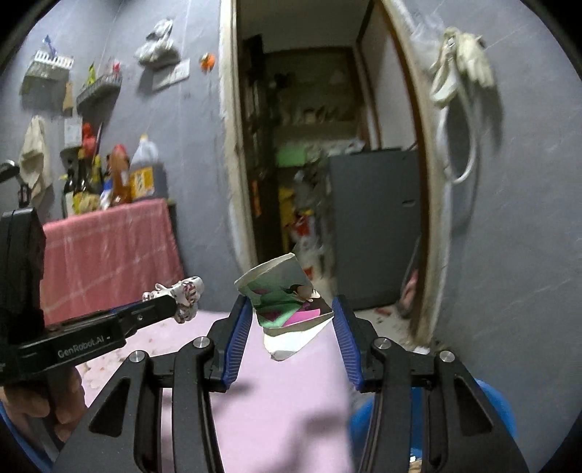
### Of the two, the grey cabinet at pixel (375,219) and the cushion at pixel (284,401), which one is farther back? Answer in a sentence.
It's the grey cabinet.

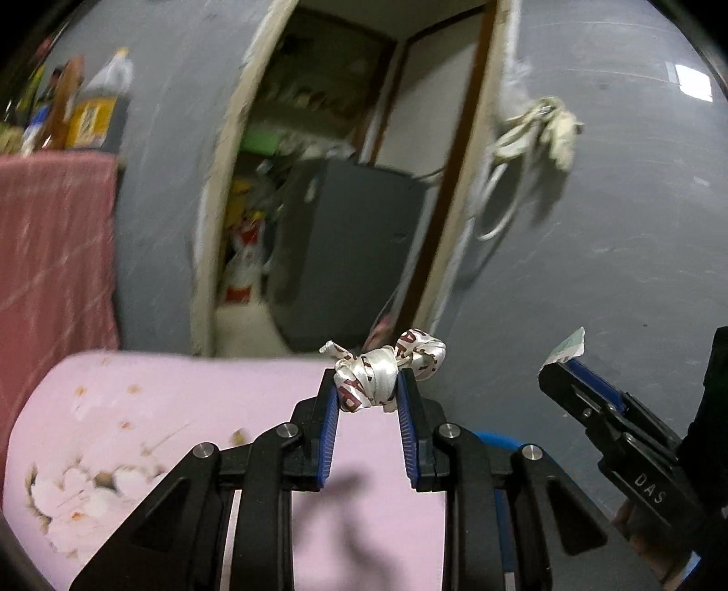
### Of the two, the paper at pixel (567,348) and the pink flowered cushion at pixel (158,419), which one is farther back? Answer in a sentence.
It's the pink flowered cushion.

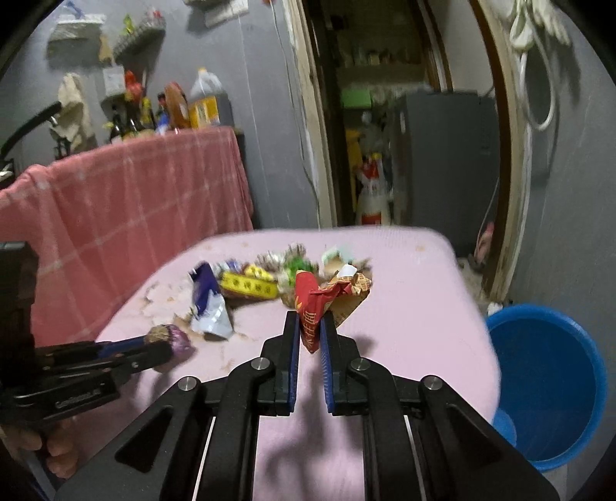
### Of the two, the crumpled red wrapper at pixel (313,304) and the grey cabinet at pixel (442,162), which one is farther back? Answer in a sentence.
It's the grey cabinet.

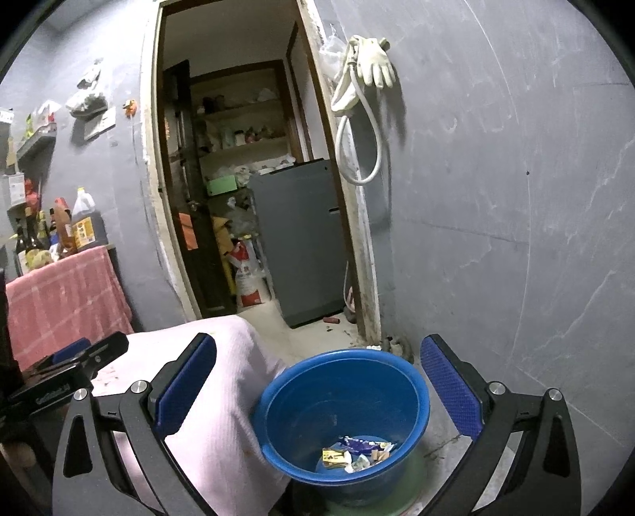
### Of the two, pixel (272,119) and the blue bucket at pixel (413,380), which one is farther back? Answer in a sentence.
It's pixel (272,119).

